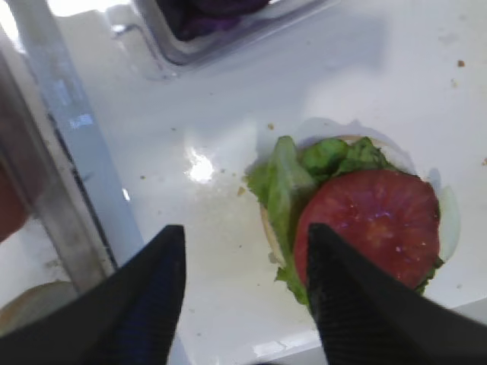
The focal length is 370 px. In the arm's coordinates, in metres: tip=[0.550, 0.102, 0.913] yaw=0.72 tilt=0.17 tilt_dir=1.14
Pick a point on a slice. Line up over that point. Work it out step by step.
Slice: at (368, 225)
Where the gripper would land: (220, 174)
Gap right in the image ≈ 0.063 m
Gap up in the image ≈ -0.016 m
Image right, in the arm's axes = (cos(yaw), sin(yaw)) = (cos(0.72), sin(0.72)) = (0.752, 0.659)
Image up, in the arm's axes = (-sin(yaw), cos(yaw)) = (-0.659, 0.752)
Move = gap right × image right + gap up × image up = 0.063 × (0.752, 0.659) + (-0.016) × (-0.659, 0.752) = (0.058, 0.029) m
Goal = tip + move = (0.550, 0.102) + (0.058, 0.029) = (0.608, 0.131) m
Distance to move = √(0.058² + 0.029²) = 0.065 m
Lined up before the move (within 0.02 m)? 0.065 ≥ 0.02, so no
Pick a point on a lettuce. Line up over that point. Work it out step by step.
Lettuce: at (284, 186)
Where the gripper would land: (220, 174)
Gap right in the image ≈ 0.026 m
Gap up in the image ≈ 0.002 m
Image right, in the arm's axes = (cos(yaw), sin(yaw)) = (cos(0.72), sin(0.72)) = (0.752, 0.659)
Image up, in the arm's axes = (-sin(yaw), cos(yaw)) = (-0.659, 0.752)
Move = gap right × image right + gap up × image up = 0.026 × (0.752, 0.659) + 0.002 × (-0.659, 0.752) = (0.018, 0.019) m
Goal = tip + move = (0.550, 0.102) + (0.018, 0.019) = (0.568, 0.121) m
Distance to move = √(0.018² + 0.019²) = 0.026 m
Lined up before the move (within 0.02 m)? 0.026 ≥ 0.02, so no
